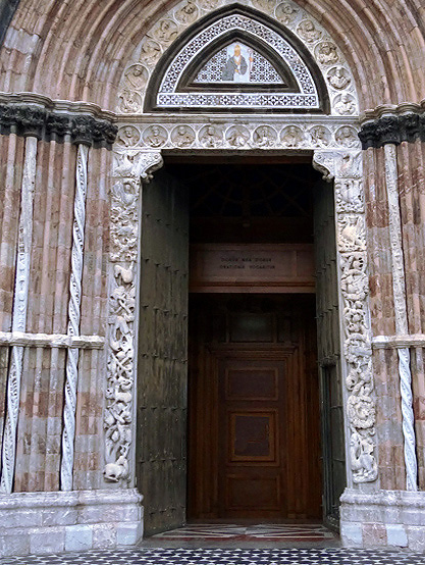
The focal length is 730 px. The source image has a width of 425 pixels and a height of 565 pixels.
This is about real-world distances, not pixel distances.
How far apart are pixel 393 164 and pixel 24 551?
5.12 metres

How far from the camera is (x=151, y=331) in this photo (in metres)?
7.96

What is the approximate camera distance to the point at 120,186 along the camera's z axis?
307 inches

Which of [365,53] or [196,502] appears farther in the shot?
[196,502]

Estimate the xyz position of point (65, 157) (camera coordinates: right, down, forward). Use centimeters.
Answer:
(-152, -129, 748)

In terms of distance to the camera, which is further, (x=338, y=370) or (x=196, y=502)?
(x=196, y=502)

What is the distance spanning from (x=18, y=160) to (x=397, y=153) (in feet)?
12.8

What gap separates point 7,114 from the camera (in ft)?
23.9

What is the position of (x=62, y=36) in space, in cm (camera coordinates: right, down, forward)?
(-161, -264, 766)

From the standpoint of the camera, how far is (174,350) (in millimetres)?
8416

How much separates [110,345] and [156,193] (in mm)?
1830

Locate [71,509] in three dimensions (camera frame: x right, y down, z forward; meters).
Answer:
(-1.31, 2.10, 7.04)

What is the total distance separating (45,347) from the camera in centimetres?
719

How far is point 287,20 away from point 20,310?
440cm

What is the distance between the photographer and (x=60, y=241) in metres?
7.38

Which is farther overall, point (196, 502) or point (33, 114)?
point (196, 502)

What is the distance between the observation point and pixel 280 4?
8213 millimetres

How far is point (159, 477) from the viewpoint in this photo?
26.2 feet

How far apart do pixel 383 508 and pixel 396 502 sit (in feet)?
0.47

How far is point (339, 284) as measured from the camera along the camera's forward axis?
768cm

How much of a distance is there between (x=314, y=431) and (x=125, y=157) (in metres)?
4.76
